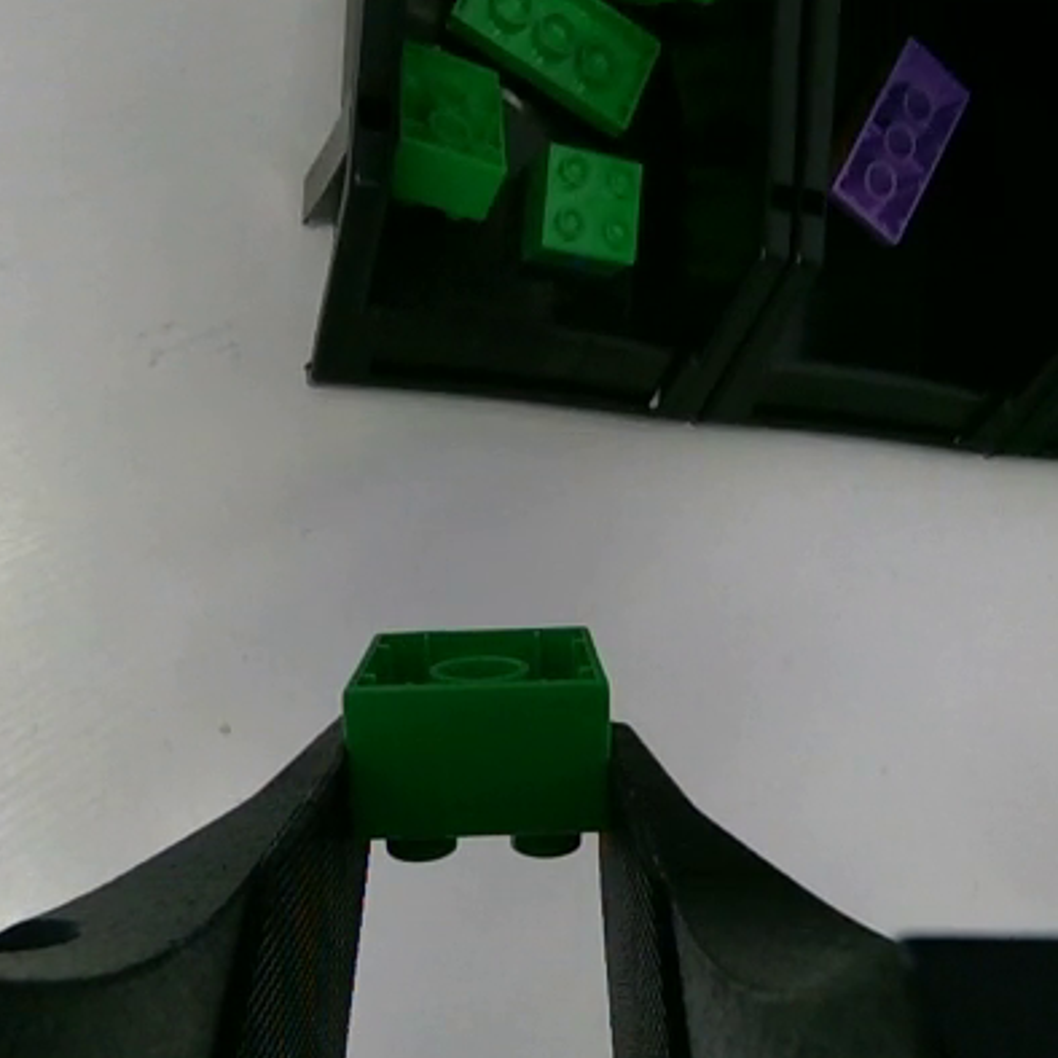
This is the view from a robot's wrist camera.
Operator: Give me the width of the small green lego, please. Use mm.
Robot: Approx. 33 millimeters.
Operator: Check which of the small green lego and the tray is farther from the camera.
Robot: The tray.
